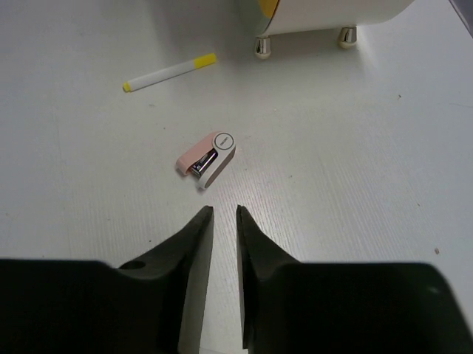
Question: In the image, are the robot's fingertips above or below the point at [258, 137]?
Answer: Below.

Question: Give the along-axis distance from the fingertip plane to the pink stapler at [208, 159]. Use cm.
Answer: 13.5 cm.

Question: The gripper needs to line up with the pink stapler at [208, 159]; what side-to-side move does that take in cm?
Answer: Left 2.6 cm.

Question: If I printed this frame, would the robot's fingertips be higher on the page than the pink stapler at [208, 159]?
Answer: No.

